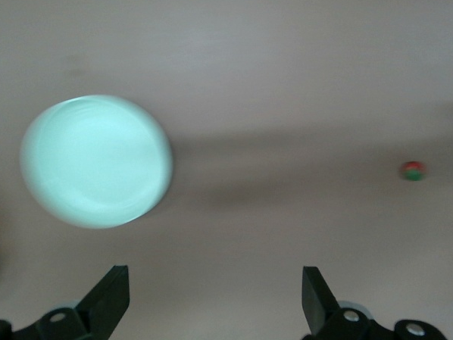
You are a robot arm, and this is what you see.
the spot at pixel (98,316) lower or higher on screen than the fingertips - Lower
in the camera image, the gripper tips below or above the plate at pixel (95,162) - Below
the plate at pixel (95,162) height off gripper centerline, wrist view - Up 35 mm
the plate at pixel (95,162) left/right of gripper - Left
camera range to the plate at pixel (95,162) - 453 mm
